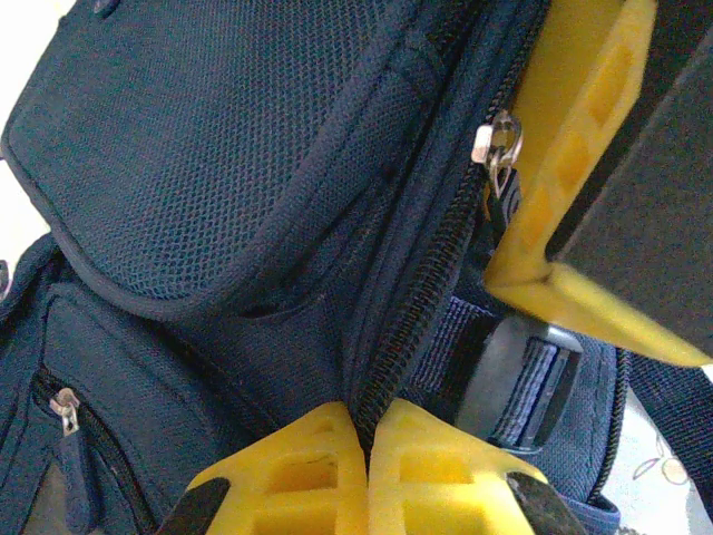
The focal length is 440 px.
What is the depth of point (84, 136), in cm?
12.9
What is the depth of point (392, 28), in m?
0.078
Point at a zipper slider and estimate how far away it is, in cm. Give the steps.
Position in the image: (498, 139)
Edges: (493, 237), (498, 113)
Span in the image = √((498 − 493)² + (237 − 113)²) = 124 px
Physical span ≈ 2.4 cm
Depth = focal length × physical span ÷ span in the image = 440 × 2.4 ÷ 124 = 8.5 cm
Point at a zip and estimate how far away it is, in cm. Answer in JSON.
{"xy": [46, 385], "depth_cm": 14.0}
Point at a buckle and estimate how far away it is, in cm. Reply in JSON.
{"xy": [518, 390], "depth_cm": 9.5}
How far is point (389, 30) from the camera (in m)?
0.078
